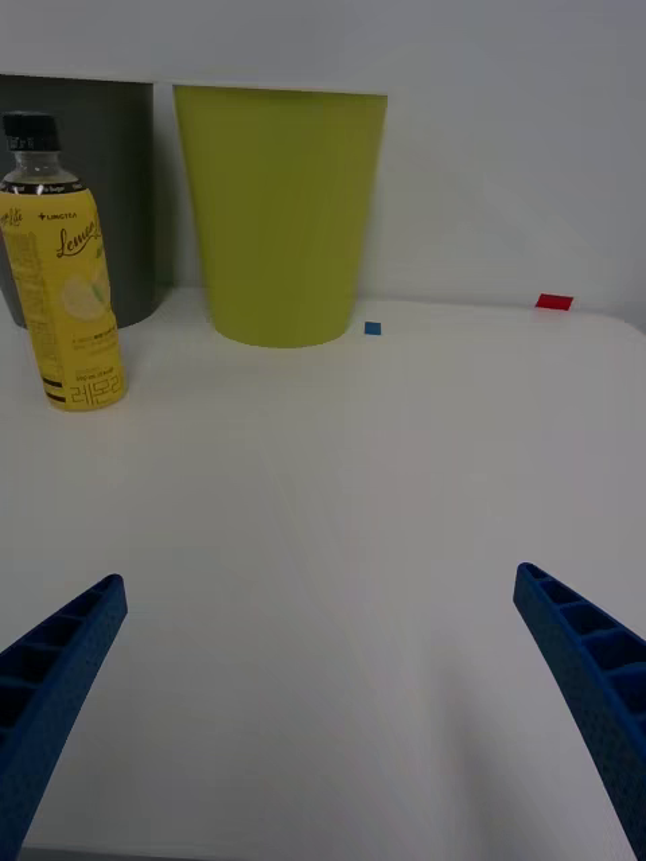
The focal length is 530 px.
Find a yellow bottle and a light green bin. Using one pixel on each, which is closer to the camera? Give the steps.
Yellow bottle: pixel (53, 234), depth ≈ 34.9 cm
Light green bin: pixel (281, 205), depth ≈ 45.8 cm
Compare the depths: 34.9 < 45.8
Answer: yellow bottle
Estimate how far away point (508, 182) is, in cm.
59.9
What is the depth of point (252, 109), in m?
0.41
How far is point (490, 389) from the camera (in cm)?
49.4
